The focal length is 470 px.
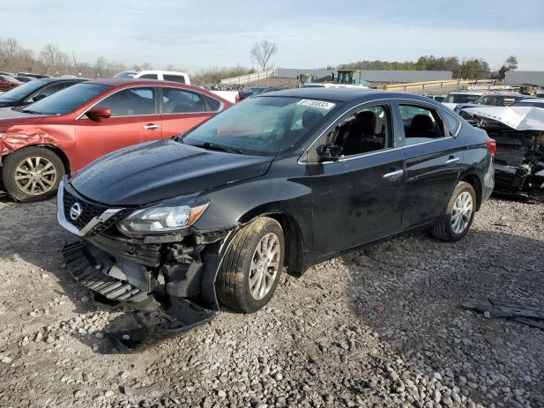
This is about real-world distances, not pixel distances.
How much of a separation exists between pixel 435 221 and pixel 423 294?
47.7 inches

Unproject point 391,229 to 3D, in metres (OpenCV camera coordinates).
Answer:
(1.12, 0.24, 4.43)

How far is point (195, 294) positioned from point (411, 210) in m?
2.40

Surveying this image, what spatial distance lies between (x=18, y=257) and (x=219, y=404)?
2695mm

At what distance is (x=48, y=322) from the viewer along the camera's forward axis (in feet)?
10.7

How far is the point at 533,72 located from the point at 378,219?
76474 millimetres

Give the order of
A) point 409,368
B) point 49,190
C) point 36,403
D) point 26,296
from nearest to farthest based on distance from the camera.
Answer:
point 36,403, point 409,368, point 26,296, point 49,190

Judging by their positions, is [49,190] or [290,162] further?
[49,190]

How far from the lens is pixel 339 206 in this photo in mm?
3857

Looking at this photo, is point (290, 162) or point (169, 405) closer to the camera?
point (169, 405)

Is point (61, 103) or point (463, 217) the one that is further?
point (61, 103)

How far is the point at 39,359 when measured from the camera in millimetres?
2869

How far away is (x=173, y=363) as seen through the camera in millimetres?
2913

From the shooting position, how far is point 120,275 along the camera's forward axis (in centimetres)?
325

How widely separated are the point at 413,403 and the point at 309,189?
1.67m

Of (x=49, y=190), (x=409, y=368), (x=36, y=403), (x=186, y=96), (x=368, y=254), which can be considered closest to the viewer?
(x=36, y=403)

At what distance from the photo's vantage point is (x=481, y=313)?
375 centimetres

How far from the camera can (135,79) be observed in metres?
7.06

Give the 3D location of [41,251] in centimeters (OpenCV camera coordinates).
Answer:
(-217, 45, 440)

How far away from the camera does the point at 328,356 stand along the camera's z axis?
10.1 feet

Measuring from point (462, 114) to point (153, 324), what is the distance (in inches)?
301

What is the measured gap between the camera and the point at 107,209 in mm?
3170

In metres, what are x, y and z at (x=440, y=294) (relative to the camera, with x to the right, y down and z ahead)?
(1.46, 0.79, 4.07)
